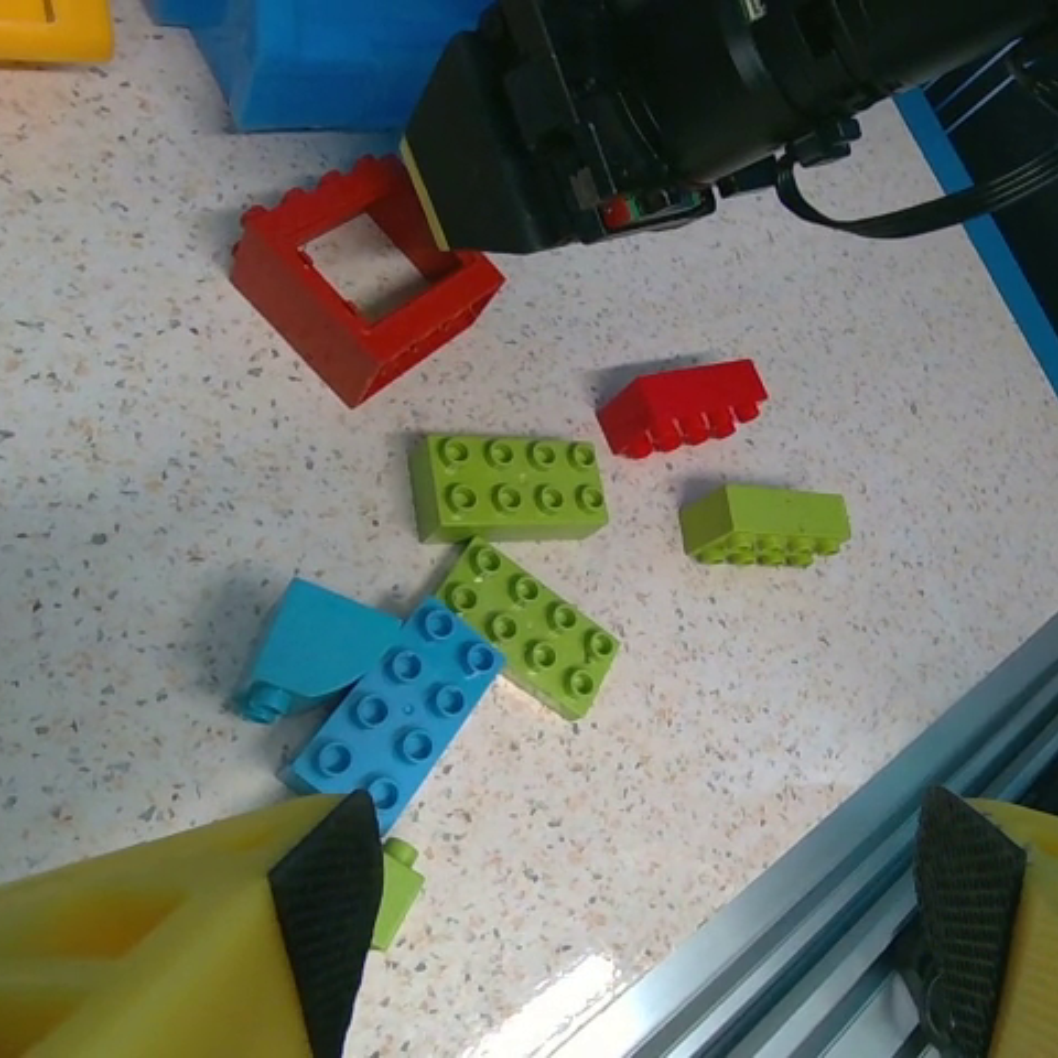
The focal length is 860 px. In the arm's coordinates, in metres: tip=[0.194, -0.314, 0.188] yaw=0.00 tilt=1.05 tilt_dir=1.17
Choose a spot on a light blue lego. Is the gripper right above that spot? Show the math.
Light blue lego: at (322, 640)
Spot straight below the gripper: (276, 894)
Offset right in the picture: about -0.007 m, after correcting for the viewing angle (in raw pixels, the point is right of the landing spot)
Offset up in the picture: about 0.061 m
Picture right, in the arm's axes = (cos(yaw), sin(yaw)) = (cos(0.00), sin(0.00)) = (1.000, 0.000)
Picture up, in the arm's axes = (-sin(yaw), cos(yaw)) = (0.000, 1.000)
Move = offset right * picture right + offset up * picture up = -0.007 * (1.000, 0.000) + 0.061 * (0.000, 1.000) = (-0.007, 0.061) m
New position = tip + move = (0.194, -0.314) + (-0.007, 0.061) = (0.187, -0.253) m
Distance to move = sqrt((-0.007)^2 + 0.061^2) = 0.061 m
Lined up (within 0.02 m)? 0.061 >= 0.02, so no
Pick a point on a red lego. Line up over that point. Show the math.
Red lego: at (666, 408)
Spot straight below the gripper: (276, 894)
Offset right in the picture: about 0.101 m
Offset up in the picture: about 0.171 m
Picture right, in the arm's axes = (cos(yaw), sin(yaw)) = (cos(0.00), sin(0.00)) = (1.000, 0.000)
Picture up, in the arm's axes = (-sin(yaw), cos(yaw)) = (0.000, 1.000)
Move = offset right * picture right + offset up * picture up = 0.101 * (1.000, 0.000) + 0.171 * (0.000, 1.000) = (0.101, 0.171) m
New position = tip + move = (0.194, -0.314) + (0.101, 0.171) = (0.295, -0.143) m
Distance to move = sqrt(0.101^2 + 0.171^2) = 0.199 m
Already lined up (within 0.02 m)? 0.199 >= 0.02, so no
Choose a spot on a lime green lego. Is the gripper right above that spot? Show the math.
Lime green lego: at (558, 651)
Spot straight below the gripper: (276, 894)
Offset right in the picture: about 0.072 m
Offset up in the picture: about 0.077 m
Picture right, in the arm's axes = (cos(yaw), sin(yaw)) = (cos(0.00), sin(0.00)) = (1.000, 0.000)
Picture up, in the arm's axes = (-sin(yaw), cos(yaw)) = (0.000, 1.000)
Move = offset right * picture right + offset up * picture up = 0.072 * (1.000, 0.000) + 0.077 * (0.000, 1.000) = (0.072, 0.077) m
New position = tip + move = (0.194, -0.314) + (0.072, 0.077) = (0.266, -0.237) m
Distance to move = sqrt(0.072^2 + 0.077^2) = 0.105 m
Lined up (within 0.02 m)? 0.105 >= 0.02, so no
